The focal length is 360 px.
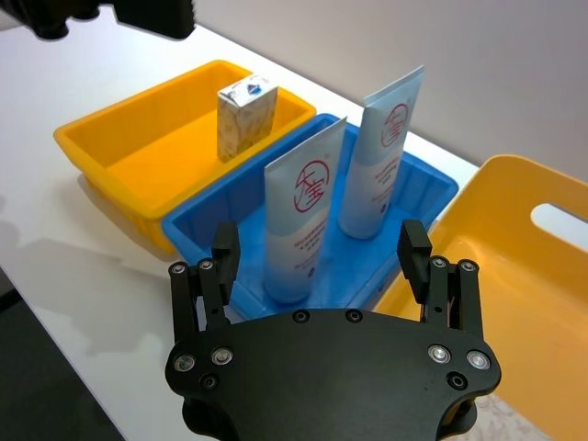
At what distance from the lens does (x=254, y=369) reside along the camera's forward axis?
11.1 cm

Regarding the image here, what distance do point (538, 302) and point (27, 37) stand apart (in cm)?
96.1

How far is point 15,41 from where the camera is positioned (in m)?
0.692

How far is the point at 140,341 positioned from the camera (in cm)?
34.1

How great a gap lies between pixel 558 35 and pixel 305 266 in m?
0.332

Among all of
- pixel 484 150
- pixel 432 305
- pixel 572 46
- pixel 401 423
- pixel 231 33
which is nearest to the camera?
pixel 401 423

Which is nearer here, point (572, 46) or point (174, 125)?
point (572, 46)

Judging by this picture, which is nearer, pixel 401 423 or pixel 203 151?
pixel 401 423

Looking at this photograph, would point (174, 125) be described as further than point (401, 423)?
Yes

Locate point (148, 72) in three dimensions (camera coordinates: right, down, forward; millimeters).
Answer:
(-265, -266, 645)

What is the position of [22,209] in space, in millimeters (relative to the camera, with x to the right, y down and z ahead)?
(-332, -13, 434)

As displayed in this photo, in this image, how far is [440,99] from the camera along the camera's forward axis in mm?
471

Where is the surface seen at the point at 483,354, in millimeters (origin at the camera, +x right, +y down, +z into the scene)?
(58, 42, 111)

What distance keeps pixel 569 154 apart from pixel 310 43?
0.386 metres

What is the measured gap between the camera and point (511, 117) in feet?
1.386

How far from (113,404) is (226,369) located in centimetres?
26.3

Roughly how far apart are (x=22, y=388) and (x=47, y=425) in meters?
0.125

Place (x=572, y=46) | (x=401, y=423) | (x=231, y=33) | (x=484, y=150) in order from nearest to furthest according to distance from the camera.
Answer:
(x=401, y=423) < (x=572, y=46) < (x=484, y=150) < (x=231, y=33)

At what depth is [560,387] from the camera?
1.073ft

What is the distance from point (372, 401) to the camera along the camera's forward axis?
0.333 feet

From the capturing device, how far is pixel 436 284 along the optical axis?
14.7cm

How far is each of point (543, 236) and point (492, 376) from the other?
32.5 centimetres

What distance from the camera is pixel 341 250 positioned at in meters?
0.420
